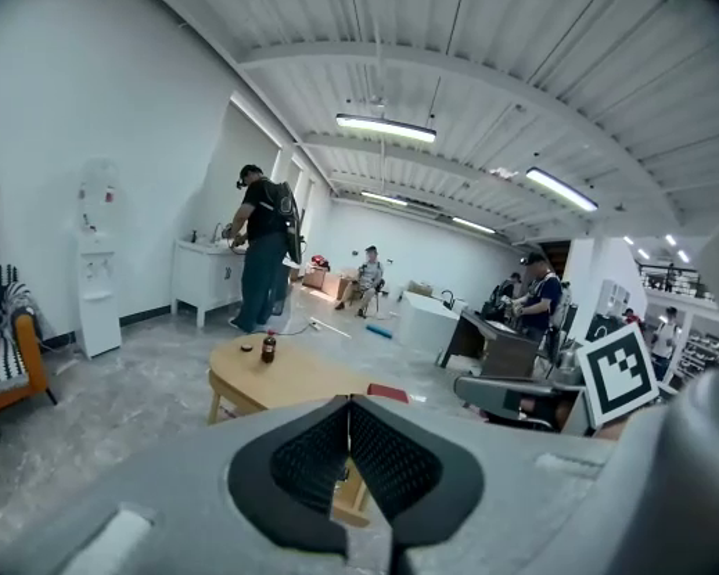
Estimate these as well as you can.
Q1. From the camera, how far is the spot at pixel (345, 252)?
A1. Its depth is about 5.52m.

Q2. What is the true 3D distance from the spot at pixel (376, 360) to the spot at pixel (444, 151)?
A2. Around 3.26m.

Q3. Has the spot at pixel (444, 151) got more than 2m of space between it and the camera?
A3. Yes

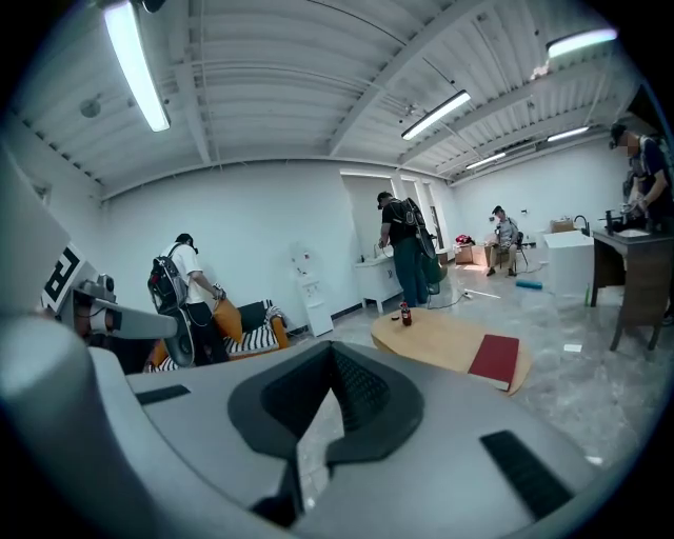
Q4. From the camera, how far is the spot at pixel (464, 183)?
A4. Its depth is about 4.21m.

Q5. What is the true 3D distance from the spot at pixel (286, 213) to the spot at pixel (354, 247)?
A5. Around 1.29m.

Q6. Has the spot at pixel (311, 251) got more than 1m of space between it and the camera?
A6. Yes

